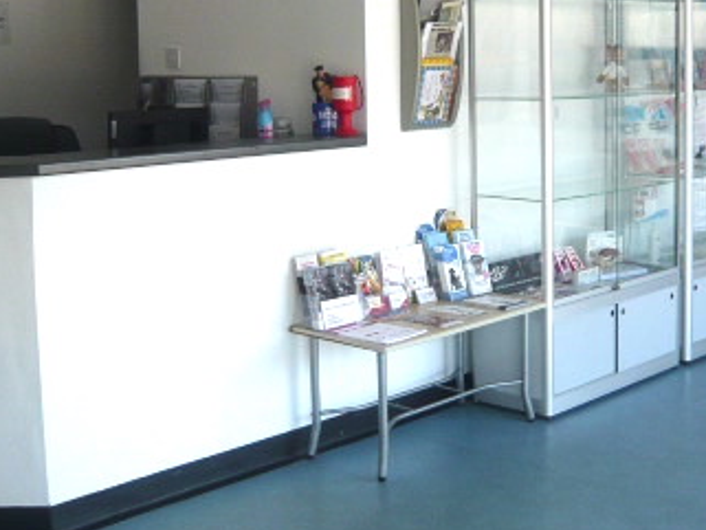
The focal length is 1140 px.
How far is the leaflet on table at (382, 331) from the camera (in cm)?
429.7
